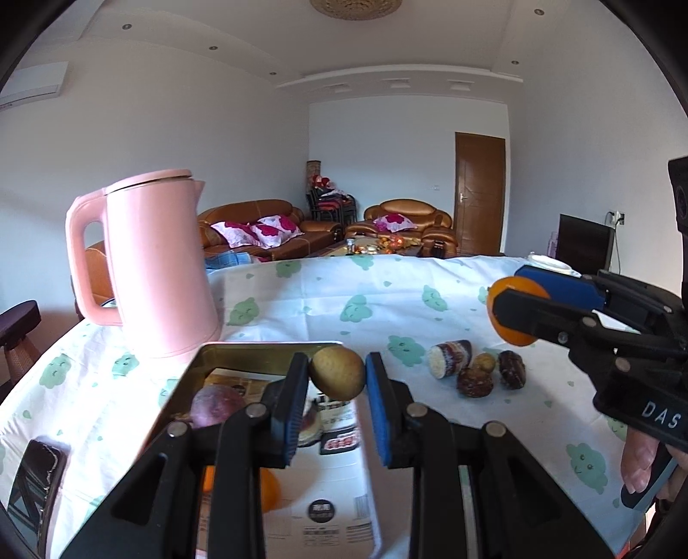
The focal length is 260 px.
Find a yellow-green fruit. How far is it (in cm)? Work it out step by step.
Location: (338, 371)
Edges: (337, 345), (337, 400)
Size in pixels = 400 - 345 = 55 px
Actual size ≈ 2.5 cm
Depth = focal length * actual size / size in pixels = 260 * 2.5 / 55 = 11.8 cm
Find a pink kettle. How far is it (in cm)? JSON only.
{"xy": [166, 311], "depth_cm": 25.9}
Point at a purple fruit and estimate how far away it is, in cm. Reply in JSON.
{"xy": [216, 402], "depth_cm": 16.5}
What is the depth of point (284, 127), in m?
3.595
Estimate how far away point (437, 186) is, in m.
3.819
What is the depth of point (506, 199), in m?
3.471
